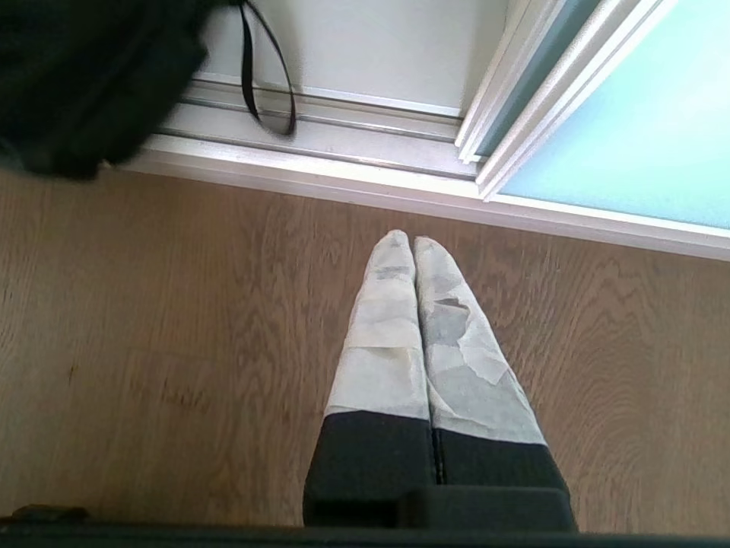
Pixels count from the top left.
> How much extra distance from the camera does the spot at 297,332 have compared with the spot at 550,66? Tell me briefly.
About 24.6 cm further away.
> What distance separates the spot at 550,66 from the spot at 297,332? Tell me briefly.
Around 37.7 cm, point to point.
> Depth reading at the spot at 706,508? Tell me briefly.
It's about 56.8 cm away.
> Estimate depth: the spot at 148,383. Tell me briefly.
Estimated at 55.9 cm.
